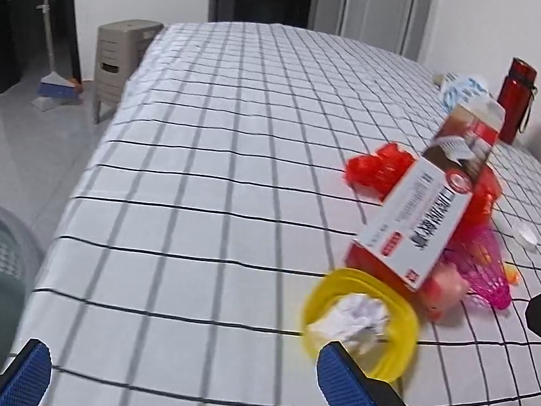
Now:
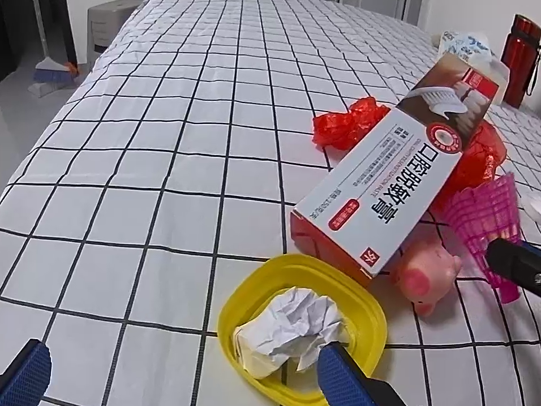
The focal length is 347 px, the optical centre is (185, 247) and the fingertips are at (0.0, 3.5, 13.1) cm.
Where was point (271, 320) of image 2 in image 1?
[340, 317]
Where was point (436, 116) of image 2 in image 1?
[452, 163]
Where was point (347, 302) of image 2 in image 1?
[389, 307]
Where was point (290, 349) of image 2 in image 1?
[359, 337]
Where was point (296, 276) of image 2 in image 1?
[349, 286]
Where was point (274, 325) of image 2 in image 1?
[344, 320]
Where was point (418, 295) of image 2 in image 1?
[433, 304]
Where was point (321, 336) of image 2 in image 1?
[375, 328]
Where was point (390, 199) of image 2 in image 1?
[422, 232]
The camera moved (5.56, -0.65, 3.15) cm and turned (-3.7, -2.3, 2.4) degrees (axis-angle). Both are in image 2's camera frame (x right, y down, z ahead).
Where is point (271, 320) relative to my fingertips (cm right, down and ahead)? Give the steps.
Match in image 1: (340, 317)
Lens distortion: too large to triangulate
Depth by eye ≈ 14.0 cm
Right of the camera ≈ 3.6 cm
Down from the camera ≈ 3.1 cm
Offset = (right, down, depth) - fingertips = (3.6, 3.1, 14.0) - (0.0, 3.5, 13.1) = (3.6, -0.4, 0.9) cm
Between the fingers? maybe
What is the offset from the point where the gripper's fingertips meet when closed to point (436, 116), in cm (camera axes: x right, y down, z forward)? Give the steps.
Match in image 1: (452, 163)
Lens distortion: too large to triangulate
Depth by eye ≈ 16.3 cm
Right of the camera ≈ 15.6 cm
Down from the camera ≈ -8.1 cm
Offset = (right, down, depth) - fingertips = (15.6, -8.1, 16.3) - (0.0, 3.5, 13.1) = (15.6, -11.6, 3.2) cm
Between the fingers? no
